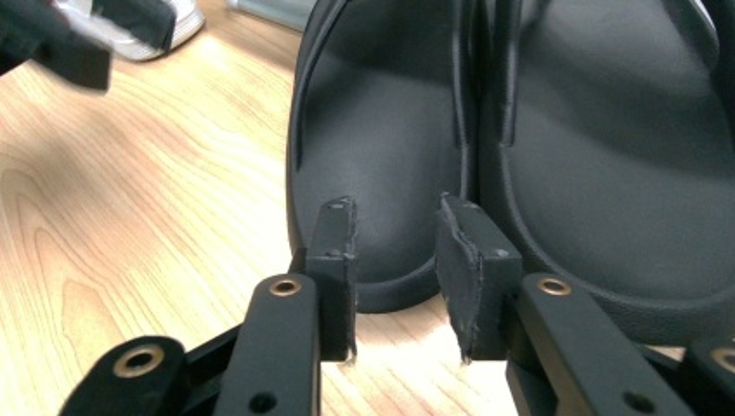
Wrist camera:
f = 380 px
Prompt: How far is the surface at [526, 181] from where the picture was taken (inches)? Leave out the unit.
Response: 5.2

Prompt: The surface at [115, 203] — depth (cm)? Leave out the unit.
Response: 23.7

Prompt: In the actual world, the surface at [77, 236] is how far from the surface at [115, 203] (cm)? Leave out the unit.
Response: 2.8

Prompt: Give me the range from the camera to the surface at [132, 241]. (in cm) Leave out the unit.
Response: 21.5

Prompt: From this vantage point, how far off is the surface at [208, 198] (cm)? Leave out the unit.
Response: 22.2

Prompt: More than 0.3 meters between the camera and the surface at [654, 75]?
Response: no

